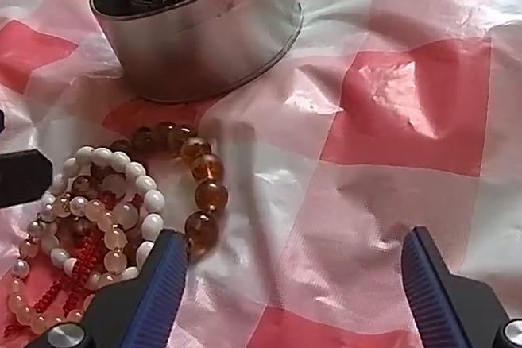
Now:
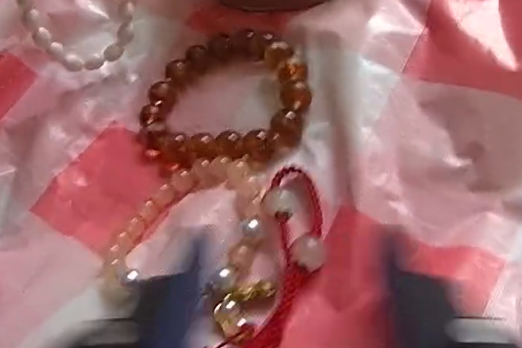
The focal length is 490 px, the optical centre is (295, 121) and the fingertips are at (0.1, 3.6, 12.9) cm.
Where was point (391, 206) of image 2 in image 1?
[318, 301]
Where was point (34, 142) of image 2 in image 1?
out of view
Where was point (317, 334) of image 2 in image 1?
out of view
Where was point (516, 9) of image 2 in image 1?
[434, 73]
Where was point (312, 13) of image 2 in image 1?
[226, 102]
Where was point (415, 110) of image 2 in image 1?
[336, 195]
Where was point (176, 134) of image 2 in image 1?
[98, 242]
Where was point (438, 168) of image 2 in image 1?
[365, 253]
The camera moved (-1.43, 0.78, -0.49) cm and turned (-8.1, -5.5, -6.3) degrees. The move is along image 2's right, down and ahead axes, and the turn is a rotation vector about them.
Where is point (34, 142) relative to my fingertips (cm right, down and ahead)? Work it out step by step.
Match in image 1: out of view, so can't triangulate
Estimated depth ~ 19.3 cm
Right of the camera ~ -11.4 cm
Down from the camera ~ 0.9 cm
Offset = (right, down, depth) - fingertips = (-11.4, 0.9, 19.3) - (0.1, 3.6, 12.9) = (-11.5, -2.7, 6.4) cm
Between the fingers? no
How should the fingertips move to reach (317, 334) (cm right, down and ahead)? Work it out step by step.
Match in image 1: out of view, so can't triangulate
Estimated depth ~ 12.1 cm
Right of the camera ~ 0.6 cm
Down from the camera ~ 5.6 cm
Offset = (right, down, depth) - fingertips = (0.6, 5.6, 12.1) - (0.1, 3.6, 12.9) = (0.5, 2.0, -0.8) cm
Between the fingers? maybe
